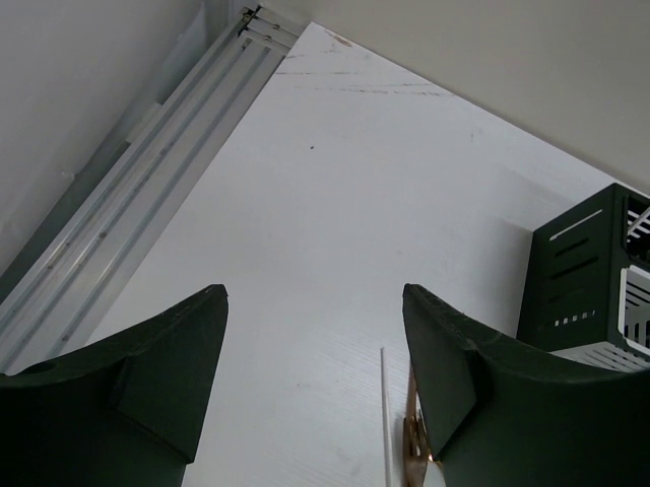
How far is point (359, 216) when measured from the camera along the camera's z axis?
0.49m

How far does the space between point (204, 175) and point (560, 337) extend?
421 mm

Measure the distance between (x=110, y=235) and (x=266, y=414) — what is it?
252 millimetres

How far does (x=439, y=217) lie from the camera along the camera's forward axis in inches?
20.20

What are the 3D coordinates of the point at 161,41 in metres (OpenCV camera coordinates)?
(-0.234, -0.294, 0.555)

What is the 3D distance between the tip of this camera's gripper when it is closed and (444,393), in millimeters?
66

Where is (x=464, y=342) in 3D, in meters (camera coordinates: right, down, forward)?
(0.030, 0.020, 0.087)

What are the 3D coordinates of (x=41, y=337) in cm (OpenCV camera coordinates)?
(-27.3, 8.4, 37.5)

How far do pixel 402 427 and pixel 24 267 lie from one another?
1.432 ft

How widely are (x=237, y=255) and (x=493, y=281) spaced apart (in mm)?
313

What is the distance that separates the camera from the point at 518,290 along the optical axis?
0.50m

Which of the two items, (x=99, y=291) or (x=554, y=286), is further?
(x=554, y=286)

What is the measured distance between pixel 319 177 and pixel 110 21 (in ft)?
0.94

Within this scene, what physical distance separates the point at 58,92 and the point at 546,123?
0.64 m

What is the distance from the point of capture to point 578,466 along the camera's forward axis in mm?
50

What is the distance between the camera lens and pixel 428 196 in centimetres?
52.2

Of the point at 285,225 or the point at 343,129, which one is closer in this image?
the point at 285,225

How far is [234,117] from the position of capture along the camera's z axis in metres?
0.52

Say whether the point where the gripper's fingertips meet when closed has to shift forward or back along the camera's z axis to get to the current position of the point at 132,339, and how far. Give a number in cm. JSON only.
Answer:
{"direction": "back", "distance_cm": 5.8}

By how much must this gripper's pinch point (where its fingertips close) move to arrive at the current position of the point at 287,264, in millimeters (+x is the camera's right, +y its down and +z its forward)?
(-38, 0, 291)

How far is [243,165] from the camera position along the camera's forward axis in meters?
0.47

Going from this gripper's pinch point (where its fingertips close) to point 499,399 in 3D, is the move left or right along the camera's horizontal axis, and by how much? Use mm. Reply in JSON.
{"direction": "right", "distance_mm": 34}

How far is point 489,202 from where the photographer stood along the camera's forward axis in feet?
1.78

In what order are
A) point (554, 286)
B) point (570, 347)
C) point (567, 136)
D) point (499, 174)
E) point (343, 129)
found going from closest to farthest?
point (570, 347)
point (554, 286)
point (343, 129)
point (499, 174)
point (567, 136)

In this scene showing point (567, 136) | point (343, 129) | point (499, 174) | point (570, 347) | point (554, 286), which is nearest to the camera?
point (570, 347)

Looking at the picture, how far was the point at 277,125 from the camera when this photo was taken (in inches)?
20.07

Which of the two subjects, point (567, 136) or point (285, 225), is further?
point (567, 136)
